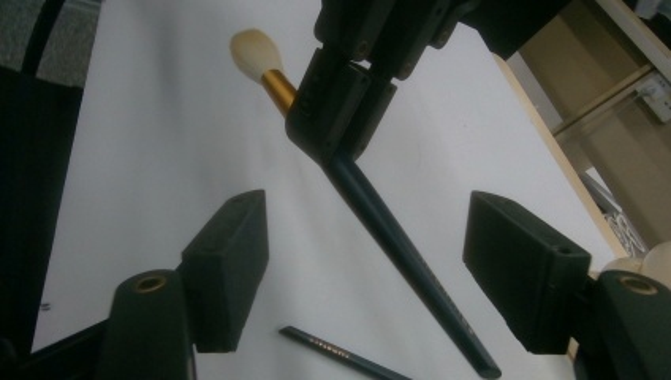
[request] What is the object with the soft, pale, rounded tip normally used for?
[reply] It is normally used to apply makeup such as powder to the face.
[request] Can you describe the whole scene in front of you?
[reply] I'm looking down at a white tabletop, with my two dark gripper fingers at the lower left and right. Another dark gripper reaches in from the top and holds a brush with pale bristles, a gold collar and a long dark handle. A second slim dark object with gold lettering lies at the bottom, and there are wooden shelves on the right.
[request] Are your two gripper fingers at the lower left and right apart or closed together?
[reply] Apart
[request] How long would a straight line from the makeup brush located at (372, 201) to the point at (295, 83) be?
[reply] roughly 17.5 centimetres
